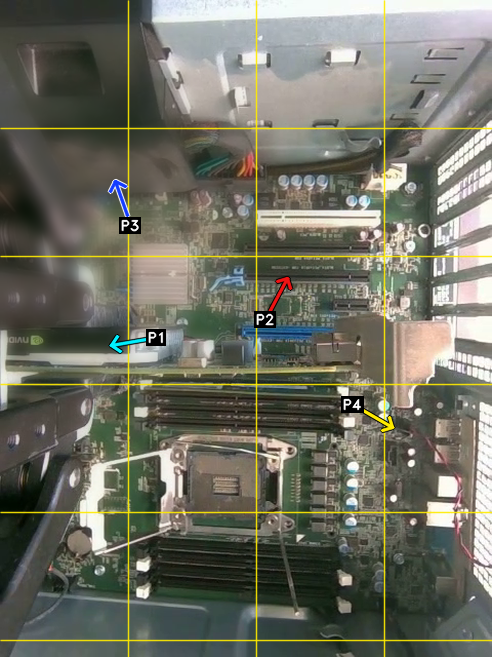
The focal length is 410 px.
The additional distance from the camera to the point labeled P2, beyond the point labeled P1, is 0.17 metres.
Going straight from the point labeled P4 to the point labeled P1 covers 0.23 metres.
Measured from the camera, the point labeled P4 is 0.29 metres away.
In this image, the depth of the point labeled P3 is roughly 0.26 metres.
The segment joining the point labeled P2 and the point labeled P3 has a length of 0.13 metres.
